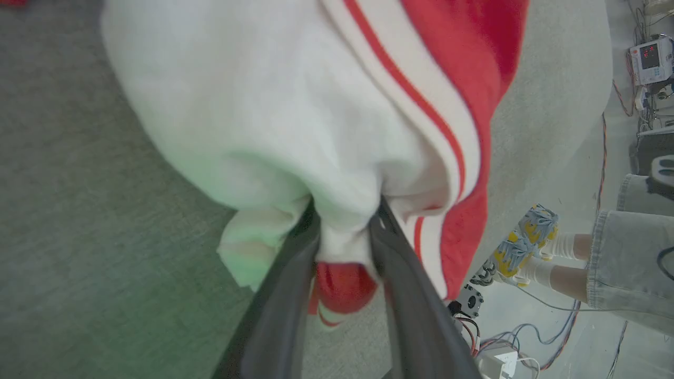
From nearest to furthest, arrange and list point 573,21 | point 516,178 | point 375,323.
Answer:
point 375,323
point 516,178
point 573,21

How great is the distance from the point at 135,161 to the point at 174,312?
5.1cm

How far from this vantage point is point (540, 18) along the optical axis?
18.7cm

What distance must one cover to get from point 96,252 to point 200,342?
0.05 metres

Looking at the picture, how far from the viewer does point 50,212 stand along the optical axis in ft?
0.21

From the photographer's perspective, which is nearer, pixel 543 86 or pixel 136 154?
pixel 136 154

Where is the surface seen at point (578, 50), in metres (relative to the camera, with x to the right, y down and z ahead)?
(0.235, -0.125, 0.236)

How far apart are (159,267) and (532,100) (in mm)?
254

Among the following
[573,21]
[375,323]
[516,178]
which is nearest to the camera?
[375,323]

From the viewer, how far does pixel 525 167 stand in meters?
0.20

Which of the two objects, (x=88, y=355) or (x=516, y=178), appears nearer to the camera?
(x=88, y=355)

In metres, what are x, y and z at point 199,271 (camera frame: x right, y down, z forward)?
(-0.046, 0.032, 0.087)

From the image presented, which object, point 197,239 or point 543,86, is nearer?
point 197,239

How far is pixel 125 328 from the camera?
3.01 inches

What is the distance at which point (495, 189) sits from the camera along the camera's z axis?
0.604 feet

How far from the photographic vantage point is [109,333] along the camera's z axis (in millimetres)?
74

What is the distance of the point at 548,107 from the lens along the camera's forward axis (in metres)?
0.21

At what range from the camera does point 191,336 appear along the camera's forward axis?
0.09m

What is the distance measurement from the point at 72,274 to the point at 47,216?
17mm

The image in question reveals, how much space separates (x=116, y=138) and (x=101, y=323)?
5.5 cm

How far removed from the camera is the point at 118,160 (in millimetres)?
71

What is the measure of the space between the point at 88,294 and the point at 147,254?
0.02 meters

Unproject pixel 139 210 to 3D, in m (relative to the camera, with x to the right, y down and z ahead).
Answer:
(-0.058, 0.009, 0.075)
